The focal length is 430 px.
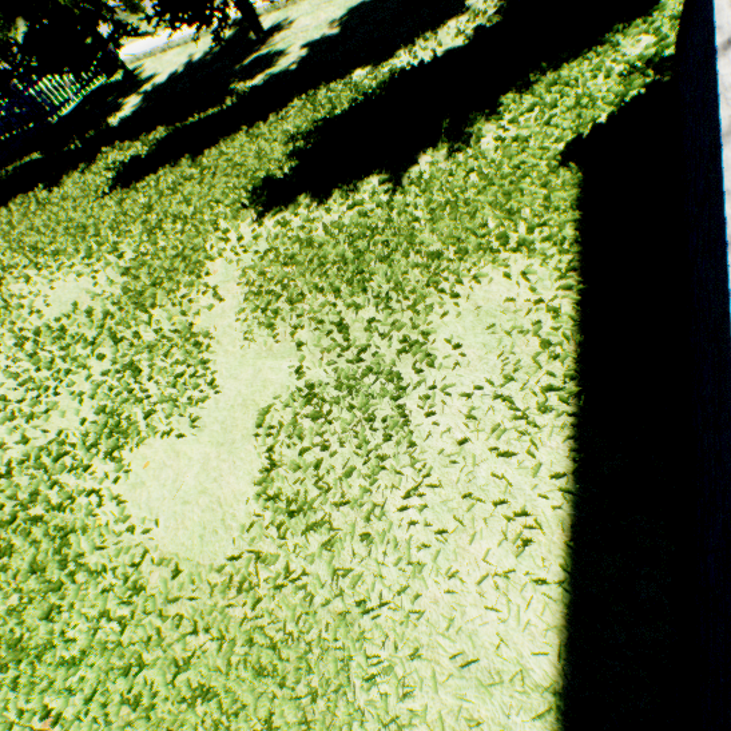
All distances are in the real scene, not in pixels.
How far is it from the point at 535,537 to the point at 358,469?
1.37 metres

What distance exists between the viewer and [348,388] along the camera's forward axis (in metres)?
3.94

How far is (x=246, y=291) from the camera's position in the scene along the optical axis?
5.42m

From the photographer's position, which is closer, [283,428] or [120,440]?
[283,428]

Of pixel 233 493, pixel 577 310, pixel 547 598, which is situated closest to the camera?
pixel 547 598

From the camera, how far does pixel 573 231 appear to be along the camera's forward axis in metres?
4.08

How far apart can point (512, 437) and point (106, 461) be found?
411 cm

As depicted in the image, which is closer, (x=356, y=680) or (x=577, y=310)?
(x=356, y=680)

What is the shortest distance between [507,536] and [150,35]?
17.5m

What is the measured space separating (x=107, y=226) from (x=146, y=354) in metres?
3.90

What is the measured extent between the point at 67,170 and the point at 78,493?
9.88 metres

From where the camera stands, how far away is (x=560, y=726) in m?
2.14

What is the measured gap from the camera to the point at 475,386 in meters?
3.40

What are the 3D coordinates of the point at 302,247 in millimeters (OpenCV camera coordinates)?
(-785, -1463, 5503)

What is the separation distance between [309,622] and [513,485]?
170cm

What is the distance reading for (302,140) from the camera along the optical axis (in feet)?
25.0

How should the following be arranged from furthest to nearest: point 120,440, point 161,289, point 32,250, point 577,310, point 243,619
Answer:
point 32,250 → point 161,289 → point 120,440 → point 577,310 → point 243,619

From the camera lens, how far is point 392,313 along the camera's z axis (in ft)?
14.0

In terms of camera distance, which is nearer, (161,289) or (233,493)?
(233,493)

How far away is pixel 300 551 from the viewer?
318 centimetres

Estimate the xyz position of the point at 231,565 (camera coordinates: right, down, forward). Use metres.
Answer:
(-1.05, 1.59, 3.31)

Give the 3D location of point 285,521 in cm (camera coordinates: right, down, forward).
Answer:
(-64, 125, 335)

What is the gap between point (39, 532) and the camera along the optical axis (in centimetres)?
423
